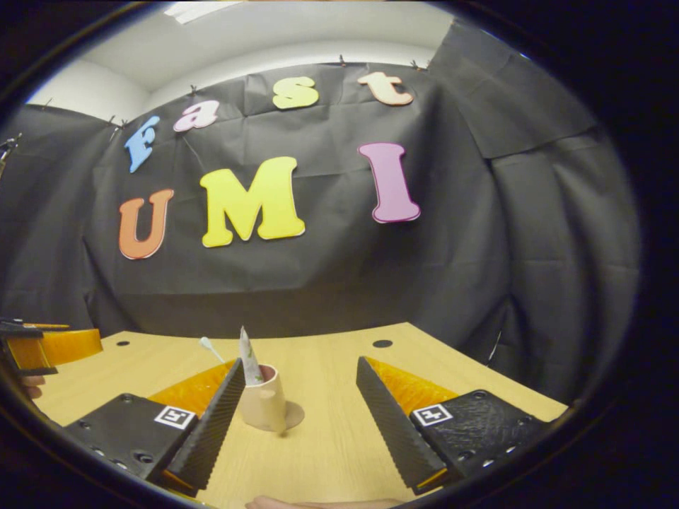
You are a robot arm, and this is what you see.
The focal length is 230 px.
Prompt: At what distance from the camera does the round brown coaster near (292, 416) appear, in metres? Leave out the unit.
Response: 0.276

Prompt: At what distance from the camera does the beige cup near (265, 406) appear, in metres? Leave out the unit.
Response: 0.220

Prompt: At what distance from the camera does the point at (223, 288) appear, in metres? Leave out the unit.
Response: 0.625

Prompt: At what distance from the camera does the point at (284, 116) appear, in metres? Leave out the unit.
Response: 0.744

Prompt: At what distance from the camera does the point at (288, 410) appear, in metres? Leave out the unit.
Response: 0.292

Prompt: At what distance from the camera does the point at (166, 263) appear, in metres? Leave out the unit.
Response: 0.603

